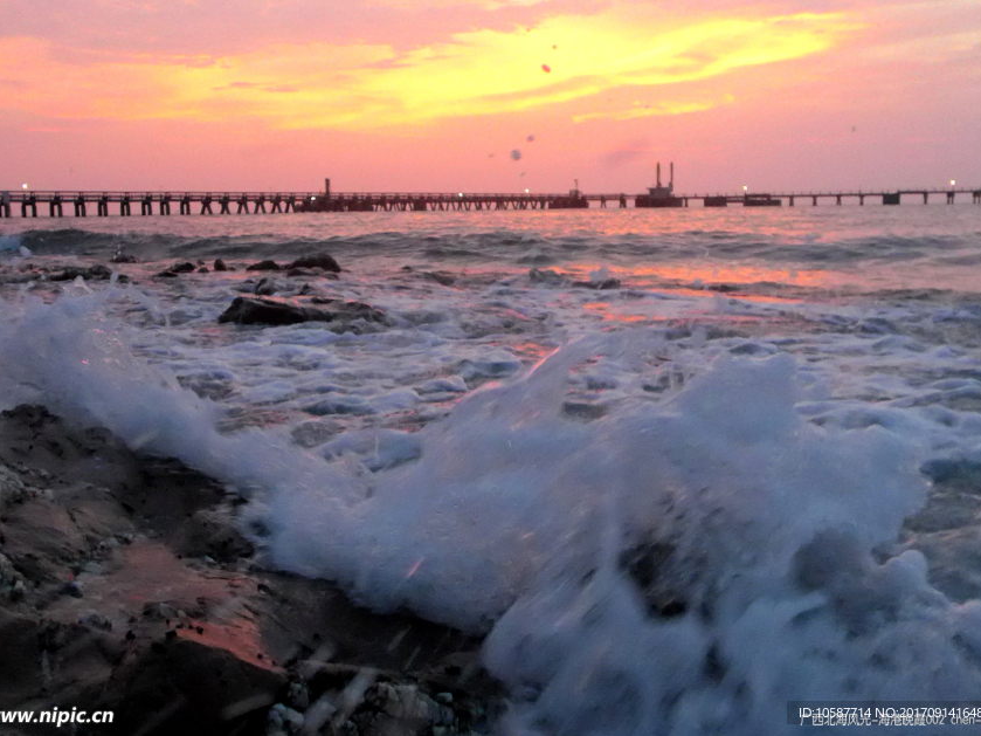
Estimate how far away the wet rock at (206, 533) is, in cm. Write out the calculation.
Opposite edges: (172, 535), (254, 552)
Physical span ≈ 27.8 cm
Apparent span = √((254 - 172)² + (552 - 535)²) = 84 px
Focal length ≈ 810 px
Distance from the camera = focal length · physical span / apparent span = 810 · 27.8 / 84 = 268.1 cm
